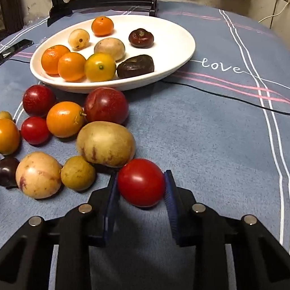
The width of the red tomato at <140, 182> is 32 mm.
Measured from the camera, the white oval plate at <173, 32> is 266 mm away.
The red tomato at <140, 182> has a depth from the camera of 100 mm.
